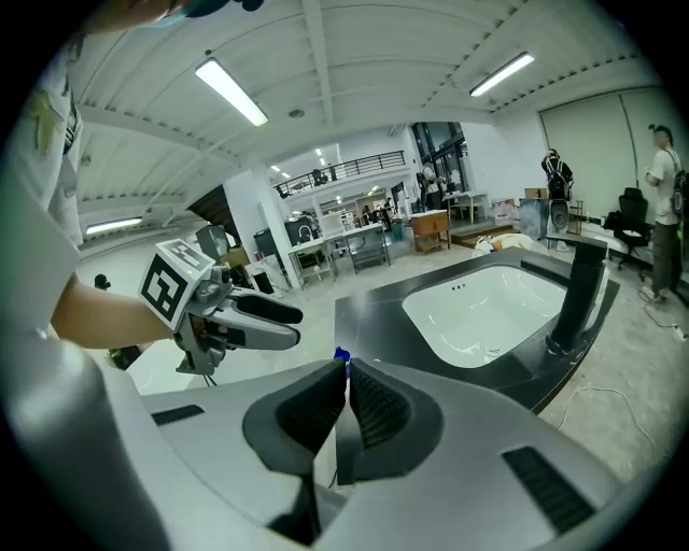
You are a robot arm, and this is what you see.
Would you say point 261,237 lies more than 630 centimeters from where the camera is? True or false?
false
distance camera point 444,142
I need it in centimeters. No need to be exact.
approximately 364 centimeters
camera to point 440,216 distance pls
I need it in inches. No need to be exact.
approximately 106 inches
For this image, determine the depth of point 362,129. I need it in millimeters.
approximately 2547 millimeters
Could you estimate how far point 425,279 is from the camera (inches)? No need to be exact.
approximately 21 inches
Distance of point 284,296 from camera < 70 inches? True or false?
false
